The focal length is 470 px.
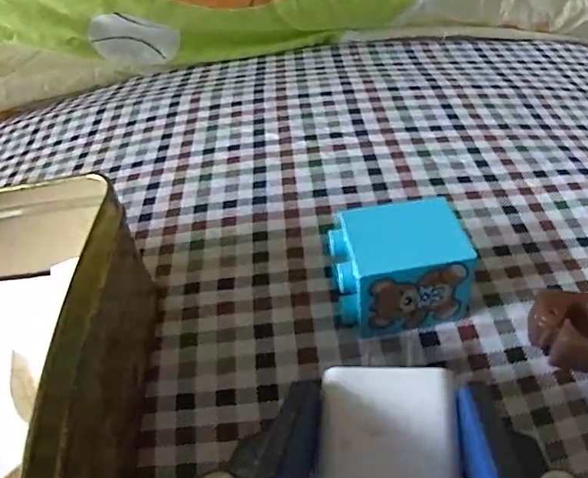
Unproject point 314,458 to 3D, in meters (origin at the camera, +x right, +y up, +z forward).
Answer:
(0.003, -0.051, 0.102)

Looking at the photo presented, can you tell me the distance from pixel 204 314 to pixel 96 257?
0.05 meters

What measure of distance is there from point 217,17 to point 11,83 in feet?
0.57

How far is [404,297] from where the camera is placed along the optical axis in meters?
0.14

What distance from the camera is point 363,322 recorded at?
0.15 metres

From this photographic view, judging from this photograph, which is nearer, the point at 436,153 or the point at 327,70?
the point at 436,153

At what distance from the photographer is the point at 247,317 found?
0.17 metres

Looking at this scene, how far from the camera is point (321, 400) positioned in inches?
4.48

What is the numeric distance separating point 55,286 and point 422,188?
0.17 m

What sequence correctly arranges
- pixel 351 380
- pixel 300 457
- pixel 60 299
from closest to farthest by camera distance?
pixel 300 457, pixel 351 380, pixel 60 299

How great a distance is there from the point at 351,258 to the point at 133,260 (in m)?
0.07

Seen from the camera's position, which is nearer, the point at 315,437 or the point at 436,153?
the point at 315,437

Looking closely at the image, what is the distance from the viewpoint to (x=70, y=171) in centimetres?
25.7

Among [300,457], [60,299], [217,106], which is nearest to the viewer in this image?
[300,457]

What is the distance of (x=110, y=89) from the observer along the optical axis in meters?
0.33

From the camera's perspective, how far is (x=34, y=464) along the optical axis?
7.9 cm

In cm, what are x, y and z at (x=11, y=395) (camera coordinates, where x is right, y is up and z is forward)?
(-8.4, -4.2, 11.2)

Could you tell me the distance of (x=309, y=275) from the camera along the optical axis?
0.18m

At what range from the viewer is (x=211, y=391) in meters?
0.14

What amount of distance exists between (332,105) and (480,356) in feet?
0.59

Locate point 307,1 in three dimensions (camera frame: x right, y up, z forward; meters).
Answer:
(0.003, 0.165, 0.296)

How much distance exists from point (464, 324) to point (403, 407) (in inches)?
2.19

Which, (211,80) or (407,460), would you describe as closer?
(407,460)
